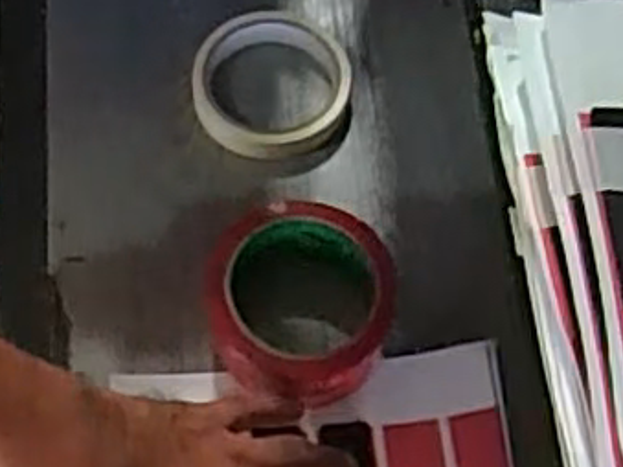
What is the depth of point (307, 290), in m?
0.582
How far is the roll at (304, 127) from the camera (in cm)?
68.3
